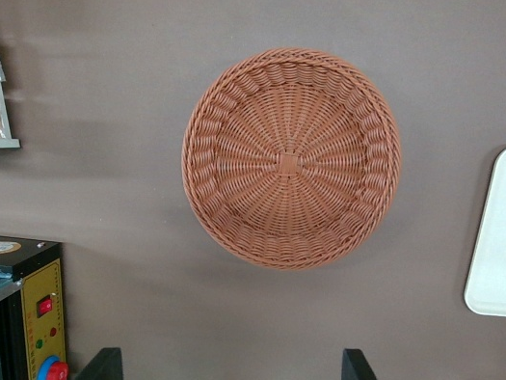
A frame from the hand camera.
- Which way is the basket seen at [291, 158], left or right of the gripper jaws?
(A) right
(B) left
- A
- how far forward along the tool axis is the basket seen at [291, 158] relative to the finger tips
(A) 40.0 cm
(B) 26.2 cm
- A
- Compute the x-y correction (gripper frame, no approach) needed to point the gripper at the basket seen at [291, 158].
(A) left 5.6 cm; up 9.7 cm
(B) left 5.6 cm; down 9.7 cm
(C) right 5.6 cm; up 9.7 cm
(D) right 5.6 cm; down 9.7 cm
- C
